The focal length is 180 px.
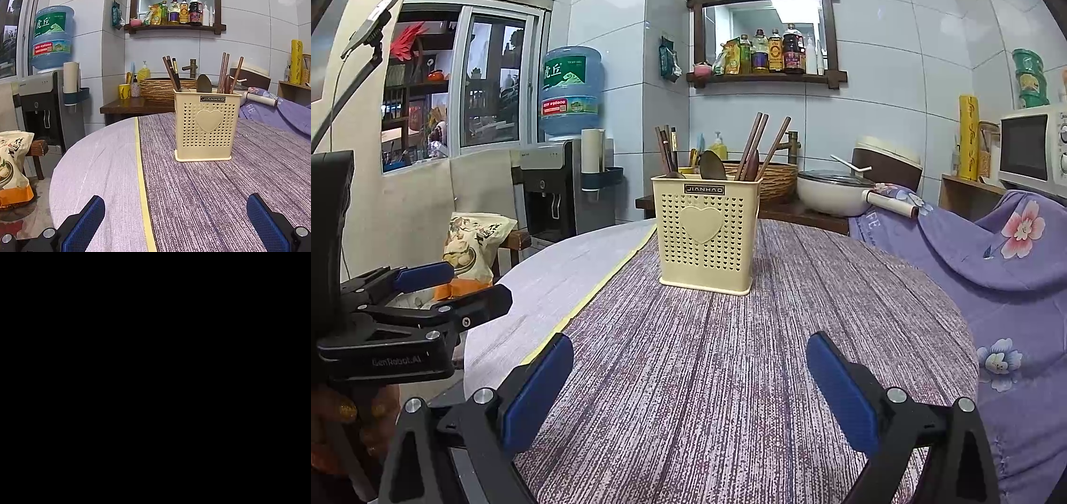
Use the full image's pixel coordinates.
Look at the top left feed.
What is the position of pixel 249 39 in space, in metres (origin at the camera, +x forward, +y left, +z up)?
(1.143, -0.719, 0.719)

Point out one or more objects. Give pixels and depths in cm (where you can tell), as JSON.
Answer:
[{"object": "basin", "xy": [165, 89], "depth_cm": 96.0}, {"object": "yellow band", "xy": [145, 196]}, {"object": "cream perforated utensil holder", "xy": [207, 124], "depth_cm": 35.5}, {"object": "water dispenser", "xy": [47, 106]}, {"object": "round table", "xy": [205, 210], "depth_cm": 23.6}, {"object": "snack bag", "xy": [5, 167]}]

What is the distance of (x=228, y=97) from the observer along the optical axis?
33.5 cm

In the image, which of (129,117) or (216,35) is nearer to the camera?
(129,117)

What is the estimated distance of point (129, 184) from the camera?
0.309m

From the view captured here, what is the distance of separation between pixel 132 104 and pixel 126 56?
555mm

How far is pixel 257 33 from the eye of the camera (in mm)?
1111

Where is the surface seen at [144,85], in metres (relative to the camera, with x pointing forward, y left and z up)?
(1.025, 0.070, 0.240)

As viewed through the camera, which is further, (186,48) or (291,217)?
(186,48)

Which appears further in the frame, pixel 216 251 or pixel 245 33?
pixel 245 33

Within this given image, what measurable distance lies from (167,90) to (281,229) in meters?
0.936

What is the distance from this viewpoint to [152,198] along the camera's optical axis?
273 millimetres

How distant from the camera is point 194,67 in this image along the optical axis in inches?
47.90

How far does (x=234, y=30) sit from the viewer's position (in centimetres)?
114.6

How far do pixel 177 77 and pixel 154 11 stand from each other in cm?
107.0

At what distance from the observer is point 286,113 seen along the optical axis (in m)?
0.744

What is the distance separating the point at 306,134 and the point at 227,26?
3.282 feet

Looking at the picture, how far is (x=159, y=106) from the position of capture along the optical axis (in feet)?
3.190
